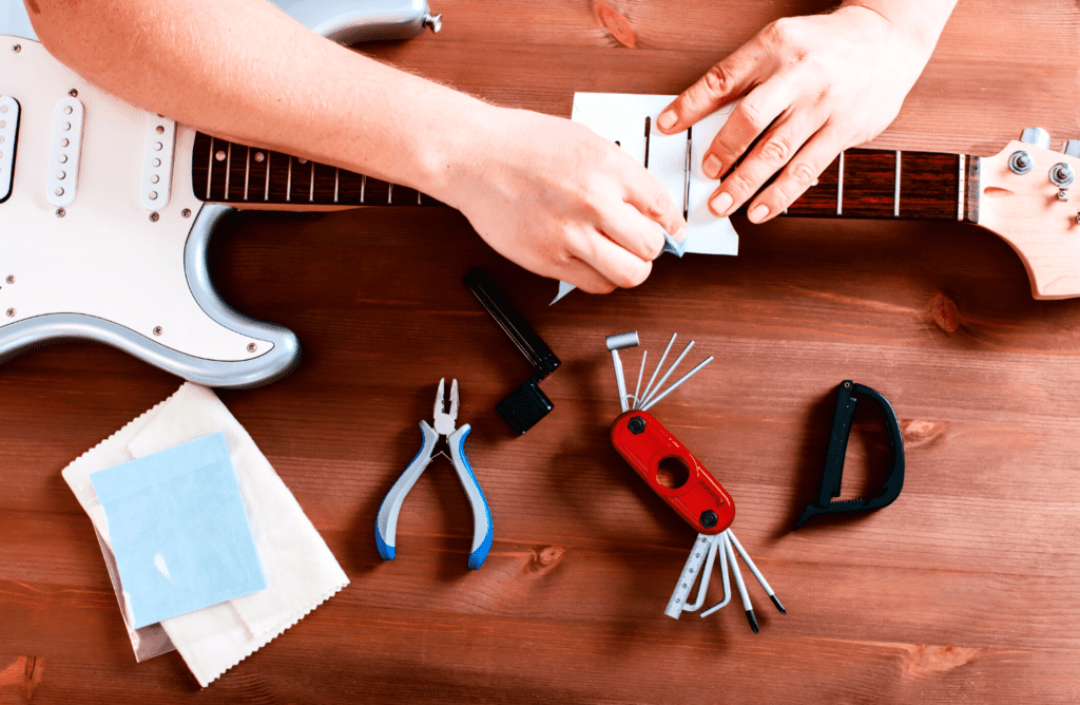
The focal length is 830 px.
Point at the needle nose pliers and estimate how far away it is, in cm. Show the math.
Pixel: (422, 463)
Edges: (392, 558), (455, 381)
Size in pixels = √((455 − 392)² + (558 − 381)²) = 188 px
Real size ≈ 12.1 cm
Depth = focal length × real size / size in pixels = 830 × 12.1 / 188 = 53.4 cm
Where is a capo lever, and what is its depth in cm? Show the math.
Pixel: (843, 449)
Edges: (845, 512), (871, 389)
Size in pixels = √((871 − 845)² + (512 − 389)²) = 126 px
Real size ≈ 7.9 cm
Depth = focal length × real size / size in pixels = 830 × 7.9 / 126 = 52.0 cm
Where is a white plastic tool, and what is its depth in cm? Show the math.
Pixel: (664, 163)
Edges: (613, 93), (731, 253)
Size in pixels = √((731 − 613)² + (253 − 93)²) = 199 px
Real size ≈ 12.5 cm
Depth = focal length × real size / size in pixels = 830 × 12.5 / 199 = 52.1 cm
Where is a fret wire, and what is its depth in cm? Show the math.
Pixel: (898, 190)
Edges: (895, 216), (898, 149)
Size in pixels = √((898 − 895)² + (216 − 149)²) = 67 px
Real size ≈ 4.1 cm
Depth = focal length × real size / size in pixels = 830 × 4.1 / 67 = 50.8 cm
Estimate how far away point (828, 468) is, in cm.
53.0
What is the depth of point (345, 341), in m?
0.562
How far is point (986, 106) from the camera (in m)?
0.552
